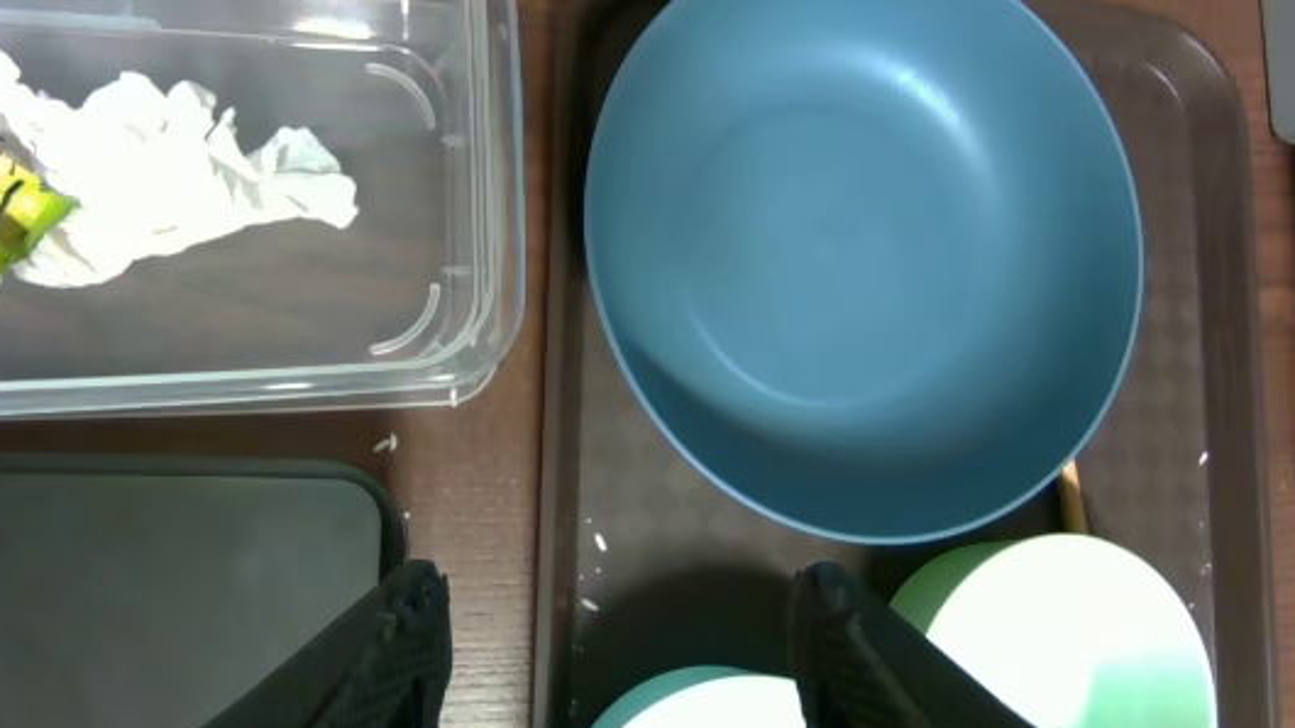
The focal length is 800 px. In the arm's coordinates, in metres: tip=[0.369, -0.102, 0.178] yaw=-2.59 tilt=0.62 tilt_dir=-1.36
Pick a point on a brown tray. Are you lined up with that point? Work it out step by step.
Brown tray: at (668, 565)
Where the gripper would land if it went straight down: (487, 484)
Gap right in the picture ≈ 0.066 m
Gap up in the picture ≈ -0.029 m
Picture right, in the arm's axes = (cos(yaw), sin(yaw)) = (cos(-2.59), sin(-2.59)) = (-0.852, -0.524)
Picture up, in the arm's axes = (-sin(yaw), cos(yaw)) = (0.524, -0.852)
Move = gap right × picture right + gap up × picture up = 0.066 × (-0.852, -0.524) + (-0.029) × (0.524, -0.852) = (-0.071, -0.010) m
Target = tip + move = (0.369, -0.102) + (-0.071, -0.010) = (0.298, -0.112) m
Distance to move = √((-0.071)² + (-0.010)²) = 0.072 m
Lined up (within 0.02 m)? 0.072 ≥ 0.02, so no
